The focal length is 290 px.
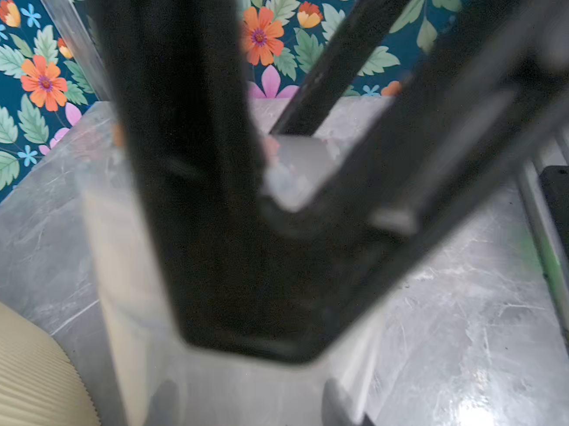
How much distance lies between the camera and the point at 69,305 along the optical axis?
304 millimetres

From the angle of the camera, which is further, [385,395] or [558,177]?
[558,177]

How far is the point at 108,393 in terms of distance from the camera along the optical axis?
0.243 meters

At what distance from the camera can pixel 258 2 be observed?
1.591 ft

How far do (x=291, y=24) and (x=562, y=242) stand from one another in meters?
0.451

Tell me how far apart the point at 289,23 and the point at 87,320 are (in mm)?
504

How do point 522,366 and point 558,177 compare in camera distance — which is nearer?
point 522,366

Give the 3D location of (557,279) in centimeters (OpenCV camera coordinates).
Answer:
(23.9, 5.6, 28.1)

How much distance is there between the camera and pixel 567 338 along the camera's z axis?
0.251m

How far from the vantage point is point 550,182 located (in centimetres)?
34.0

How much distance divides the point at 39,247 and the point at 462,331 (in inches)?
19.64

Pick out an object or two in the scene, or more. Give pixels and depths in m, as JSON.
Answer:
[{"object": "plain jar", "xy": [241, 399], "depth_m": 0.057}]

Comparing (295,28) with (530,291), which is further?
(295,28)

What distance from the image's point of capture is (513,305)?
0.271m

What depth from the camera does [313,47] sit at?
0.520 metres

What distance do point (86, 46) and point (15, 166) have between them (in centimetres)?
26.8

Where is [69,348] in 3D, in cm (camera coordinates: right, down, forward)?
(-22.2, 13.1, 27.3)

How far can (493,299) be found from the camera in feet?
0.906
